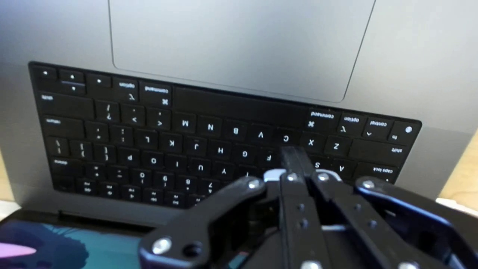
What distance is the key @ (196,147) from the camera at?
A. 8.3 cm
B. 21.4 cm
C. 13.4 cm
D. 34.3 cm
B. 21.4 cm
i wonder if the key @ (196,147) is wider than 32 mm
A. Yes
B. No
B. No
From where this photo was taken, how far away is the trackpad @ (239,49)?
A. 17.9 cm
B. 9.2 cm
A. 17.9 cm
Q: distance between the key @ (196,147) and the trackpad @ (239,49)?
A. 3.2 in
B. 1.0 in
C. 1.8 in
A. 3.2 in
